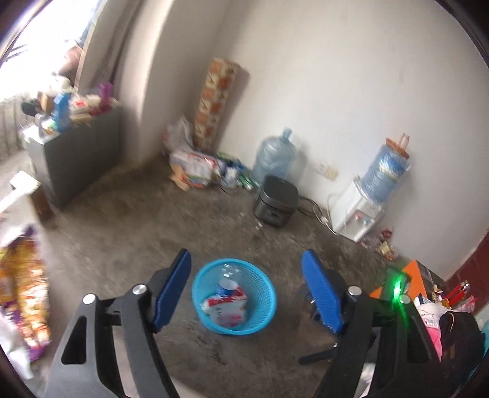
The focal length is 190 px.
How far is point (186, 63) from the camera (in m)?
0.98
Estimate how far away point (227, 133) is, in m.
1.47
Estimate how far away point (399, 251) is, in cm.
140.0
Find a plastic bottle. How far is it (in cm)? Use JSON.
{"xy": [275, 155], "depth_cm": 119.4}
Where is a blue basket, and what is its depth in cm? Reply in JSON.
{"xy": [255, 283], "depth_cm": 61.3}
